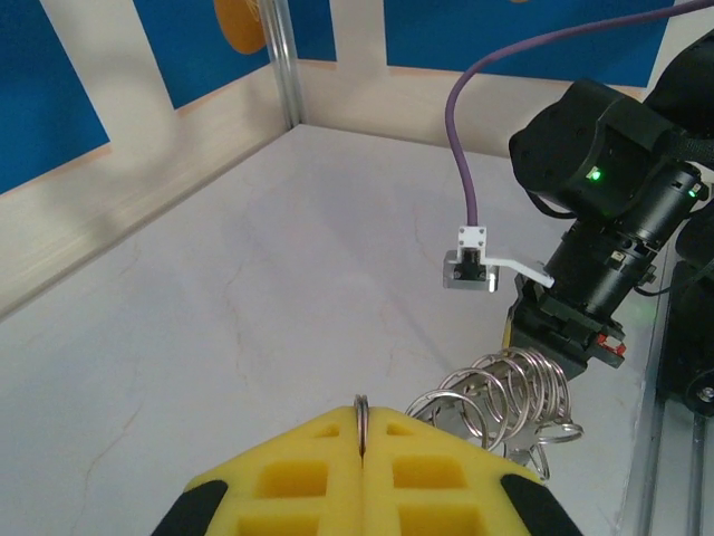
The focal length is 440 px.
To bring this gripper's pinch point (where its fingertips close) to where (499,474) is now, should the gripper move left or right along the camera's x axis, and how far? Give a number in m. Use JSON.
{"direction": "right", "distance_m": 0.019}

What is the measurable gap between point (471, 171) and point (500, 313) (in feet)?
1.043

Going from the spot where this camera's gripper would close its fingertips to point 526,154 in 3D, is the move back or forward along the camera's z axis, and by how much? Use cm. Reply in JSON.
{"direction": "forward", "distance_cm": 18.2}

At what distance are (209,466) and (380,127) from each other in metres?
0.700

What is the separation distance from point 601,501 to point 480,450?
34.6 centimetres

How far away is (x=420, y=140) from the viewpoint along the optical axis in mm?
859

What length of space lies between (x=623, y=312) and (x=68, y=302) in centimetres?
68.7

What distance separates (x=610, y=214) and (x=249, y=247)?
1.588 ft

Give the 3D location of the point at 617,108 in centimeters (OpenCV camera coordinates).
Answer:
(13.9, -8.5, 23.3)

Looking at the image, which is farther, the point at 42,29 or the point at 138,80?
the point at 138,80

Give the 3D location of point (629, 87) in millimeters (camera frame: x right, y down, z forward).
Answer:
(387, -255, 617)

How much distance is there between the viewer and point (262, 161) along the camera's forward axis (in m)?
0.842

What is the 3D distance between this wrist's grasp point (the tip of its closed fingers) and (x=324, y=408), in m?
0.346

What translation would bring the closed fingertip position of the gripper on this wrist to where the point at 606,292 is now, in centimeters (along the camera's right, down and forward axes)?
(16.4, -1.8, 19.6)

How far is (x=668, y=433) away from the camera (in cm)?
36.8

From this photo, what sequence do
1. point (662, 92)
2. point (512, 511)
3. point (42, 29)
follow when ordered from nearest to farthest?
point (512, 511)
point (662, 92)
point (42, 29)

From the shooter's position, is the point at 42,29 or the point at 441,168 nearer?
the point at 42,29

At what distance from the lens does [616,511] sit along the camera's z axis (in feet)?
1.076

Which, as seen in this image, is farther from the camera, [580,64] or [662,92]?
[580,64]

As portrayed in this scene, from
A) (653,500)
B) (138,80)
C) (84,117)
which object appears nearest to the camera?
(653,500)

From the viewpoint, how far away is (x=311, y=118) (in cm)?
97.3

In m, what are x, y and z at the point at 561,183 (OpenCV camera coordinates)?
(0.116, -0.047, 0.247)

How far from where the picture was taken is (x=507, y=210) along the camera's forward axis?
0.634 meters

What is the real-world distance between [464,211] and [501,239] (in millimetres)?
82

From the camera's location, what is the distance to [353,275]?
564 mm

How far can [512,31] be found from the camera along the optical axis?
0.656m

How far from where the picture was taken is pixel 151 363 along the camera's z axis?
49.0 cm
